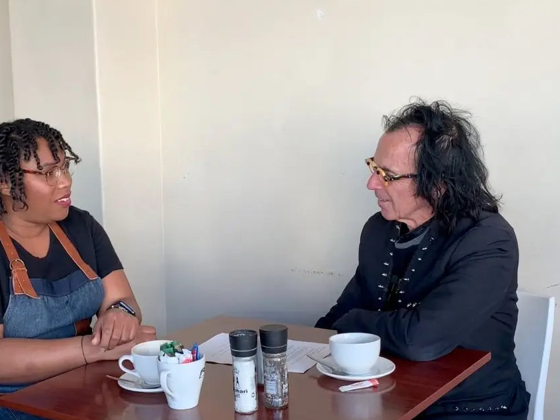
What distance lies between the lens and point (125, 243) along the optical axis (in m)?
2.79

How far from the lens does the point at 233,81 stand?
2.78 meters

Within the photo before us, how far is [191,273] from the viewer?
2.98 m

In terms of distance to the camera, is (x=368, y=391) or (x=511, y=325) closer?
(x=368, y=391)

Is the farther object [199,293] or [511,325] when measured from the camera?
[199,293]

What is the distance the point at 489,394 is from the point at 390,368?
0.41 m

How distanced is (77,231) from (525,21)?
1556mm

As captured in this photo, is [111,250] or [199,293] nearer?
[111,250]

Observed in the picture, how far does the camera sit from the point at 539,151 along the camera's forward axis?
7.40 ft

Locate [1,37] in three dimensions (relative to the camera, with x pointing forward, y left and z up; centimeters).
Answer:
(313, 130, 81)

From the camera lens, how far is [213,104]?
2830 mm

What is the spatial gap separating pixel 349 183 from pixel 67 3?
130 centimetres

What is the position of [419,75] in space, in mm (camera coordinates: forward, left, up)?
(2410, -482, 465)

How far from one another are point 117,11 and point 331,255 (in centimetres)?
128

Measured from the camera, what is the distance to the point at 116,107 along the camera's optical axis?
2.69 metres

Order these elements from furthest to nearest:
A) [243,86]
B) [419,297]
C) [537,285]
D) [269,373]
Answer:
[243,86] > [537,285] > [419,297] > [269,373]

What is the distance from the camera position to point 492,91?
2304 mm

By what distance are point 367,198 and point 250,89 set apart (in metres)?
0.65

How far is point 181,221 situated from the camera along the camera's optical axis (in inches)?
117

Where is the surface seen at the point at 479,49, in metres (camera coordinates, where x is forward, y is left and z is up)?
(2.31, -0.66, 0.53)

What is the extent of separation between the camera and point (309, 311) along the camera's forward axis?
8.91 feet

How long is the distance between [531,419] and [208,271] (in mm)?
1461

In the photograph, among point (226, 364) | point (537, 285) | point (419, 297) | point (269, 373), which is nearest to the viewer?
point (269, 373)
